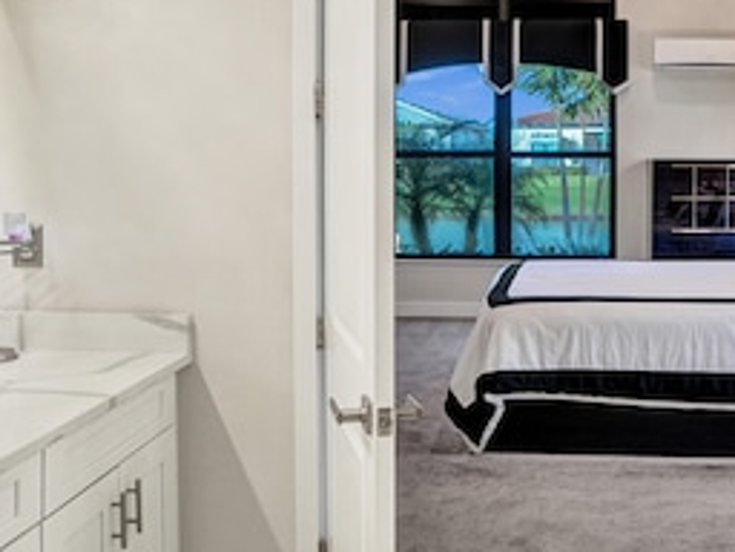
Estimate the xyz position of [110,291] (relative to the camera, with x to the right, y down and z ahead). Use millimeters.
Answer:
(-677, 29, 2709)

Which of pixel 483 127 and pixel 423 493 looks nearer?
pixel 423 493

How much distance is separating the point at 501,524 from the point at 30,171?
6.77 ft

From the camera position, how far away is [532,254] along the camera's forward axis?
7.38 metres

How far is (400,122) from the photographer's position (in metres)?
7.50

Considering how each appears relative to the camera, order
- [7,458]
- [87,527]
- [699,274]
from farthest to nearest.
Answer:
[699,274] → [87,527] → [7,458]

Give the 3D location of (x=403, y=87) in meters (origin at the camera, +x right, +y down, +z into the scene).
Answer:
(0.29, -1.49, 7.42)

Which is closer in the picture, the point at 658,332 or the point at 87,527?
the point at 87,527

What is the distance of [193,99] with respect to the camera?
258 centimetres

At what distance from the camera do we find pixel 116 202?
2.67 metres

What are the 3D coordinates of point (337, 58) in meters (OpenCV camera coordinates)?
(-0.07, -0.52, 2.25)

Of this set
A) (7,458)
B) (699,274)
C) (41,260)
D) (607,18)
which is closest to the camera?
(7,458)

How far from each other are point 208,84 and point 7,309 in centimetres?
82

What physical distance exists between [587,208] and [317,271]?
5.07 metres

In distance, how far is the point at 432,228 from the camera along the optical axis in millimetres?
7563

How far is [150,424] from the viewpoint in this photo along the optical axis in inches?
100

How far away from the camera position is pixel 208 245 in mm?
2642

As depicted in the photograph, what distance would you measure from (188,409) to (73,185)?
677mm

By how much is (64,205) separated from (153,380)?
0.56 m

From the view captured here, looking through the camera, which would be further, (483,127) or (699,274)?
(483,127)

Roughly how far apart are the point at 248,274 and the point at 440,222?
501 centimetres

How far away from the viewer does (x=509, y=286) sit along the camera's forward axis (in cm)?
485

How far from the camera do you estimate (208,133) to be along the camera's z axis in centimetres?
259
